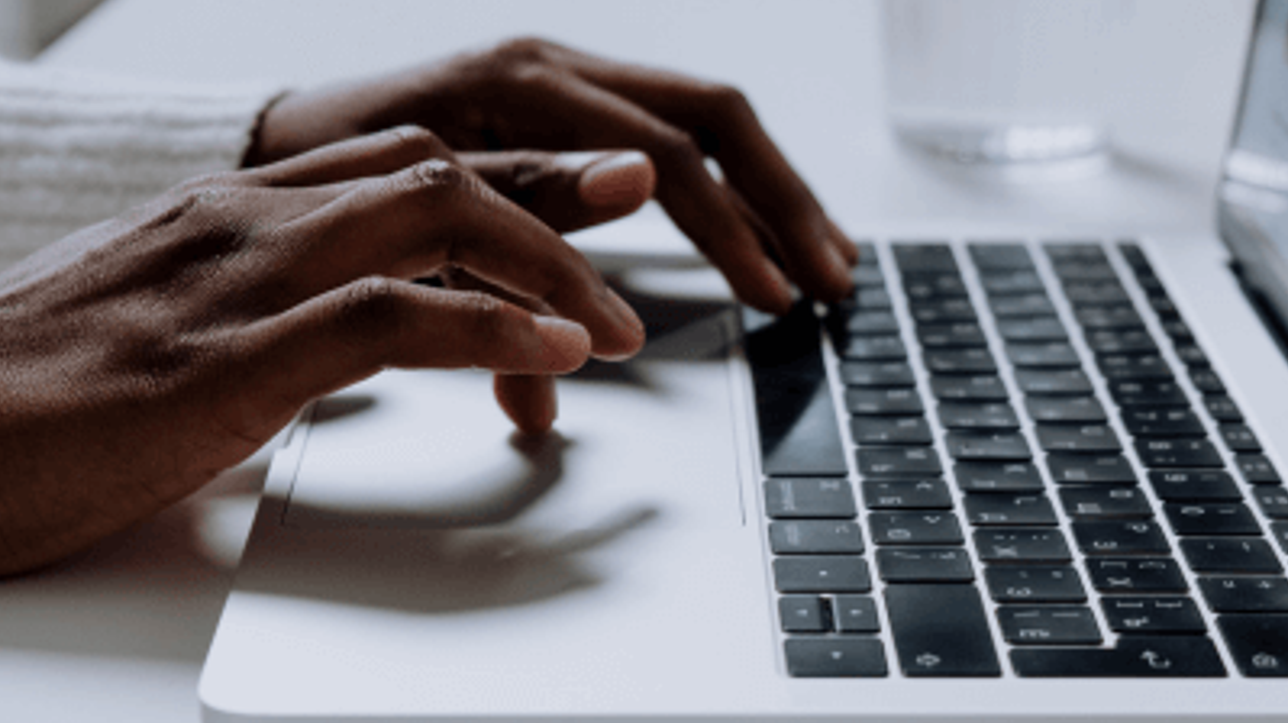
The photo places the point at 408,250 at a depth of 47.9 cm.
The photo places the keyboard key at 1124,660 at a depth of 43.1 cm.
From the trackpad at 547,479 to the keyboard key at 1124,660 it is 11.5 cm.
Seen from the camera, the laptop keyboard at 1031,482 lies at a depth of 48.5 cm.
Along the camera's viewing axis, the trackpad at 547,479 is 48.6 cm out.
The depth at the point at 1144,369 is 53.8 cm.
